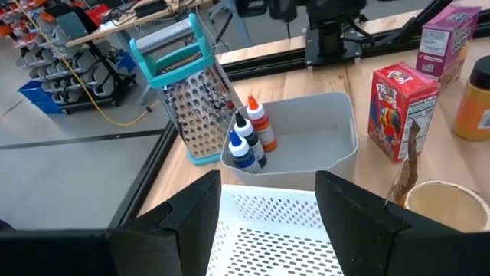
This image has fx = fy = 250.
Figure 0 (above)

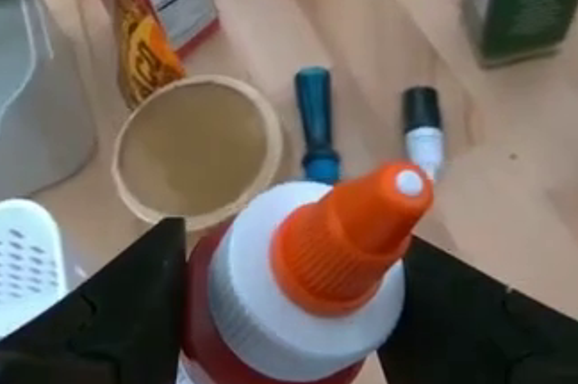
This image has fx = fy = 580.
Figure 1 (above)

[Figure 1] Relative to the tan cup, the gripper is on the right.
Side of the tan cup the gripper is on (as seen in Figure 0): left
